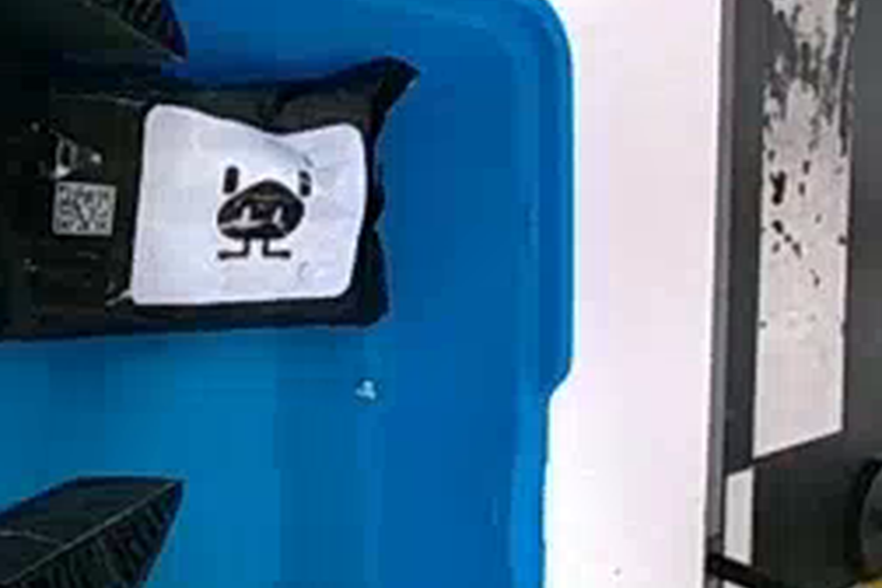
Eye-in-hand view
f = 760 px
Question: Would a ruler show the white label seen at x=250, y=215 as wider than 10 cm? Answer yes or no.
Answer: no

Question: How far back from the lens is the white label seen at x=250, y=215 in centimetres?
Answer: about 20.8 cm

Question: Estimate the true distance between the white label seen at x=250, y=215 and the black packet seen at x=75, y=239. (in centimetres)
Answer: about 4.4 cm

